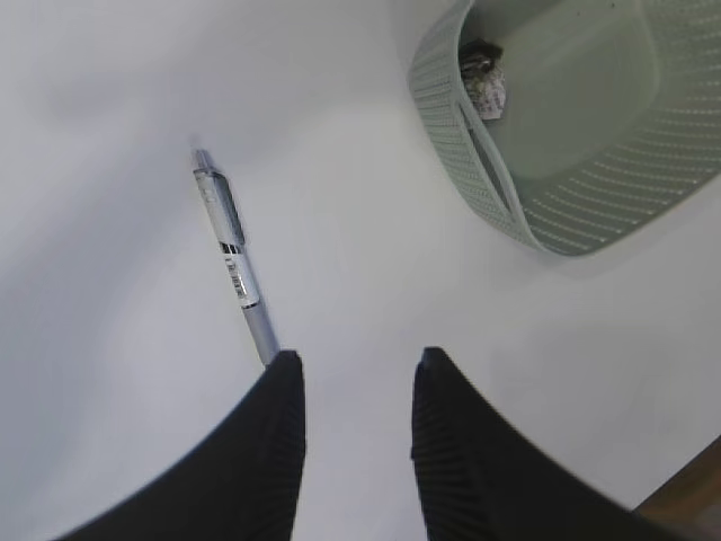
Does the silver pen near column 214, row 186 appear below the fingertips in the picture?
No
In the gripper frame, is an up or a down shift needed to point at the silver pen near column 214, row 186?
Down
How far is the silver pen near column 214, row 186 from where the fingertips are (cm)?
~21.4 cm
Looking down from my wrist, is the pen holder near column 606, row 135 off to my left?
No
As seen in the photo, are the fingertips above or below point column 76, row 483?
Above
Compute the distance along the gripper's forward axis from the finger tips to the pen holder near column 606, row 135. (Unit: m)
~0.279 m
